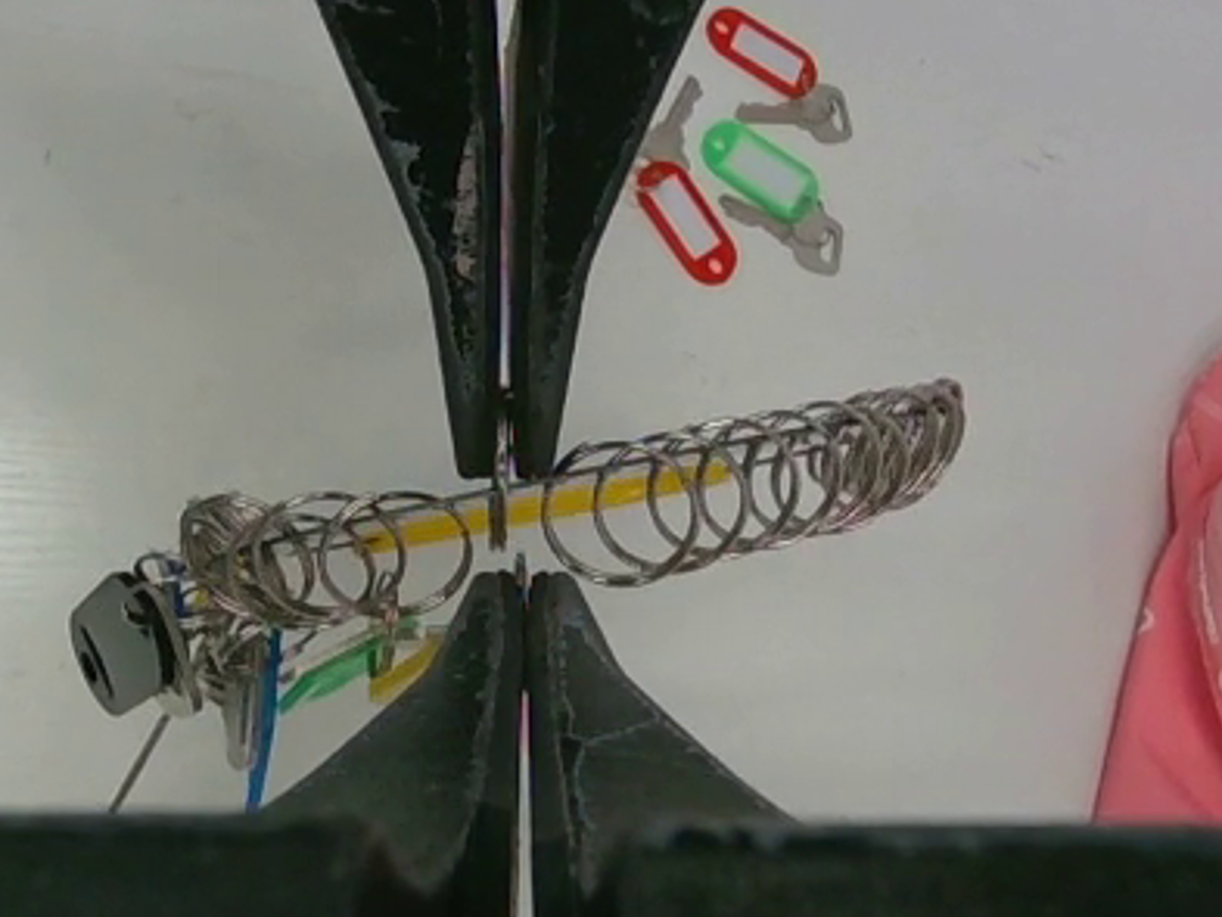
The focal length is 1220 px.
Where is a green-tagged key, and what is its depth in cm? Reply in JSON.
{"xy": [754, 166], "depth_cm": 44.5}
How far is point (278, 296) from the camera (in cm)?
36.4
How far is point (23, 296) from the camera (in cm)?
33.5
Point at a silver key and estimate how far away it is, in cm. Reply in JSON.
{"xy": [816, 113], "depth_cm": 47.1}
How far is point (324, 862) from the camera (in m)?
0.034
